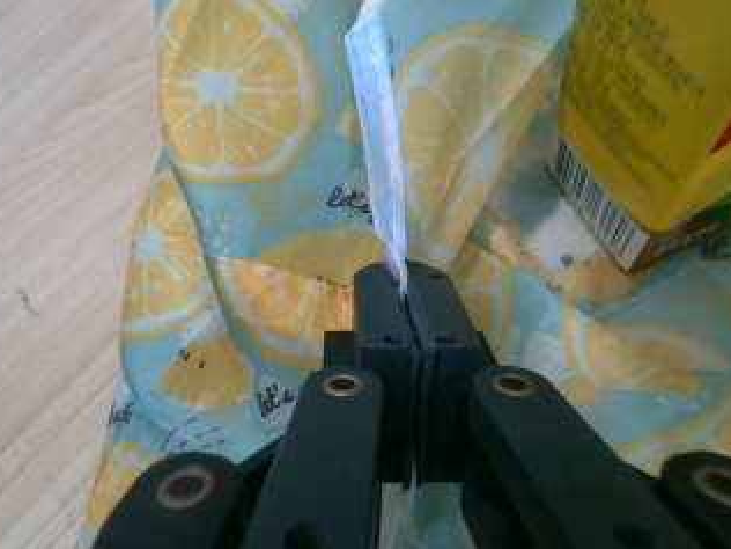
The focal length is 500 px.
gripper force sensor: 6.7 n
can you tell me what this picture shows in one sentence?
a black gripper pinches a thin pale strip above a light blue cloth or bag printed with lemon slices, with a yellow box off to the right on a light wood surface.
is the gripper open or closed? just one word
closed
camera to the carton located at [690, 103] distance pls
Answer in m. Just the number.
0.095
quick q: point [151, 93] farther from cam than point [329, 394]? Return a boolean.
True
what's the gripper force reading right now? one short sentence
the gripper force reads 6.7 n.
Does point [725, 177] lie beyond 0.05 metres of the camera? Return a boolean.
True
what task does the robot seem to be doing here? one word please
grasping
